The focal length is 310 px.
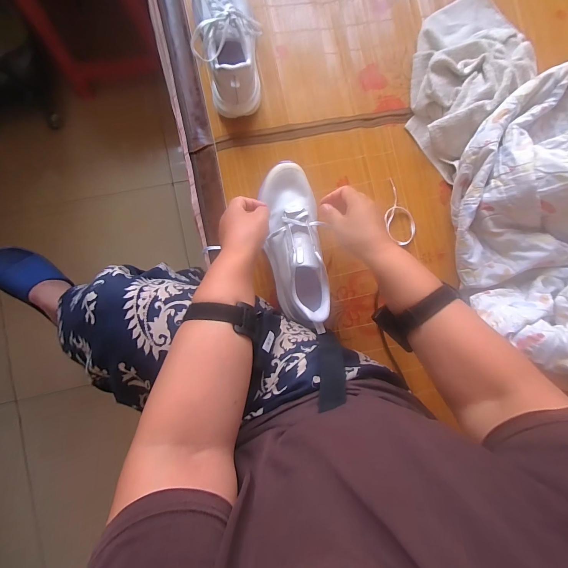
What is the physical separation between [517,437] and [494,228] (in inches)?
16.28

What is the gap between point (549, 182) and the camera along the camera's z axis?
0.474 metres

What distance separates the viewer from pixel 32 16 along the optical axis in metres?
0.826

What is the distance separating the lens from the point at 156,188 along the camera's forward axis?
57.21 inches

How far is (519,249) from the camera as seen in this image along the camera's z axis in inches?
20.53

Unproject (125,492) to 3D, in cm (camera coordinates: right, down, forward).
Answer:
(-12.5, 16.5, 24.2)

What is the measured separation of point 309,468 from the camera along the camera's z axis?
279 mm

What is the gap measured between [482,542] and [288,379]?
9.00 inches

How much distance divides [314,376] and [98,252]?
1287 mm

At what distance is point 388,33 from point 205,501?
820 millimetres

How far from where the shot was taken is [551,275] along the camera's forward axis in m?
0.525

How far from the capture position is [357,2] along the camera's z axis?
616 mm

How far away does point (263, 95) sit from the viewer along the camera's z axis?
1.870 feet

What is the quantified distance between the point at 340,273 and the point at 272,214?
0.554 feet

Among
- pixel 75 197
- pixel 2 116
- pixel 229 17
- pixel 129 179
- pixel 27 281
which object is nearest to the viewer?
pixel 229 17

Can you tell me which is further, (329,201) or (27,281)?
(27,281)

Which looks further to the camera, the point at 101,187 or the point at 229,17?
the point at 101,187

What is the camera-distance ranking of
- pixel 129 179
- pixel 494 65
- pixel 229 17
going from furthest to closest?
pixel 129 179
pixel 494 65
pixel 229 17

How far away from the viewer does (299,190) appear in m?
0.501

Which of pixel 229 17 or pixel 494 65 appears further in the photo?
pixel 494 65

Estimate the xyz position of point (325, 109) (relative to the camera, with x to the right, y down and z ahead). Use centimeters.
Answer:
(7.9, -33.1, 58.2)

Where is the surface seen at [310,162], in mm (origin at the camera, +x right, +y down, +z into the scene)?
(49, -225, 566)

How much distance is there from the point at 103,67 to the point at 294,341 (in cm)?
130.5
